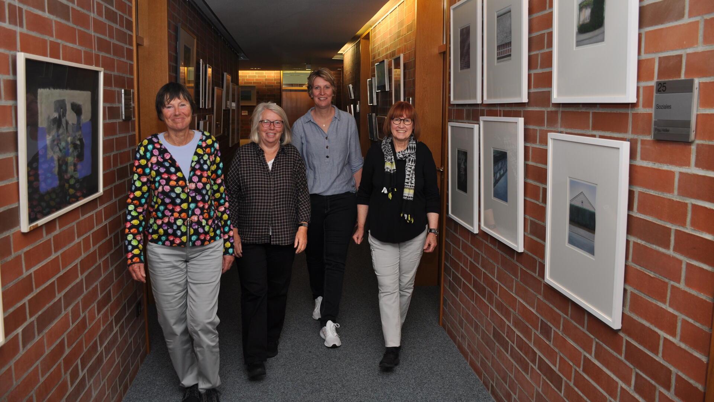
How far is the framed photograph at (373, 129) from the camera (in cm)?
779.7
